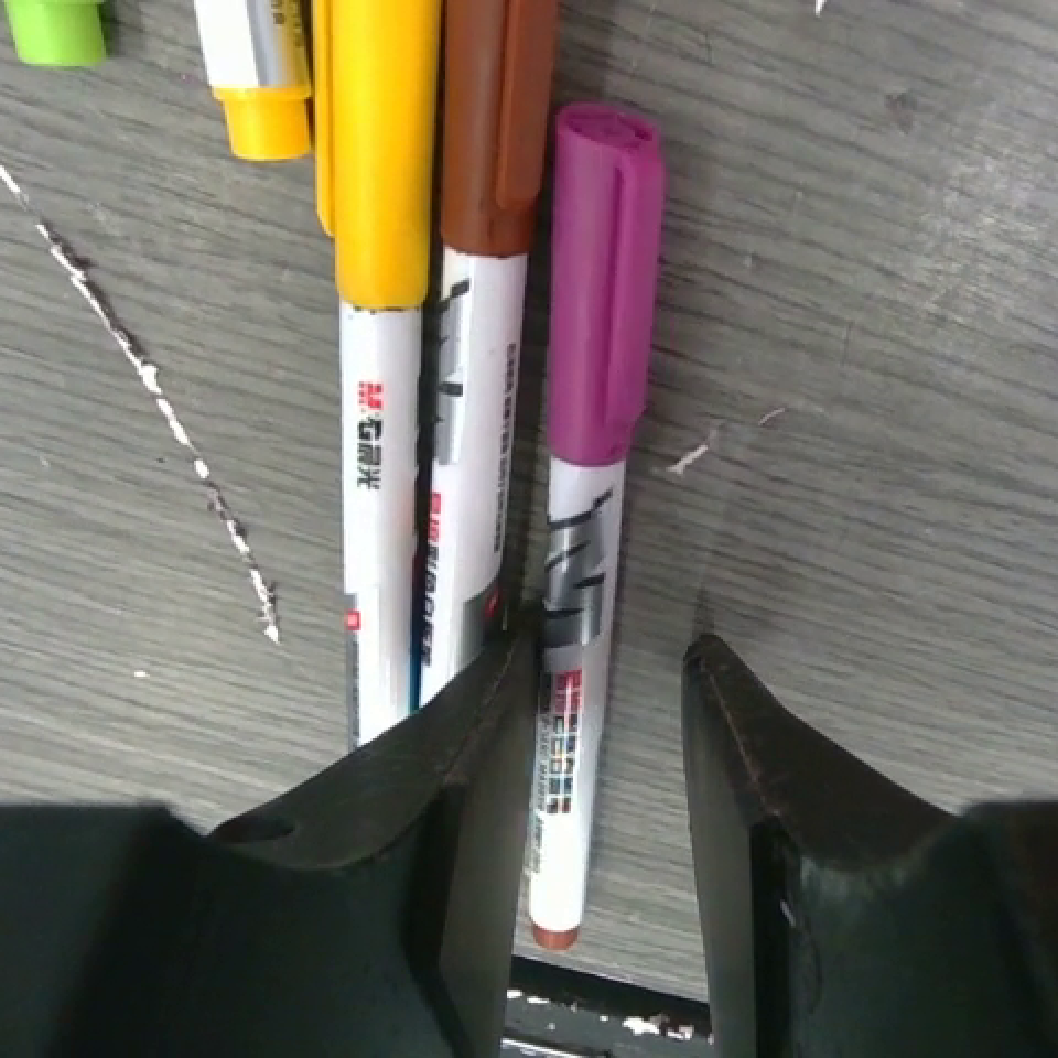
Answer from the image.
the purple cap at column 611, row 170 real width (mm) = 12
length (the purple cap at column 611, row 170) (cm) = 4.1
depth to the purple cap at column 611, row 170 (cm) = 10.2
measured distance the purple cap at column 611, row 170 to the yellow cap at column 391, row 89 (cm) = 2.5
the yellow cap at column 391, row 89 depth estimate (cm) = 10.1
